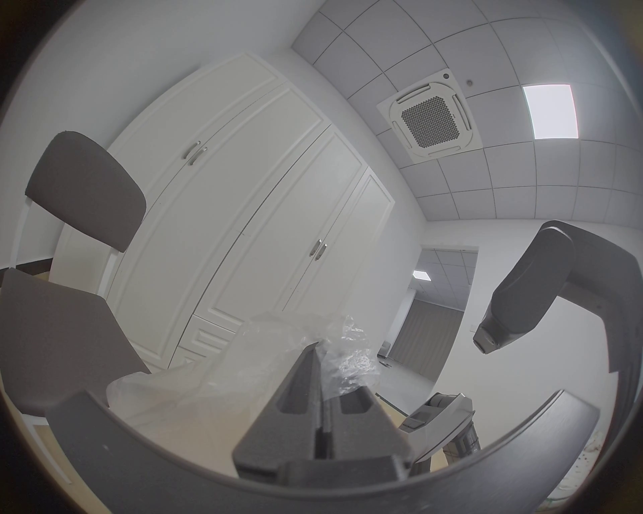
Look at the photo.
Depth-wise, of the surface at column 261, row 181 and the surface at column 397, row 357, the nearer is the surface at column 261, row 181.
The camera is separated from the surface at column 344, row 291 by 1131 millimeters.
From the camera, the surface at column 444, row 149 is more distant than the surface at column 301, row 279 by 588 millimeters.
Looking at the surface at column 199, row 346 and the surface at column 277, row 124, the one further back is the surface at column 277, row 124.
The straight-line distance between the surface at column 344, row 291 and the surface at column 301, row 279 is 331 millimeters.
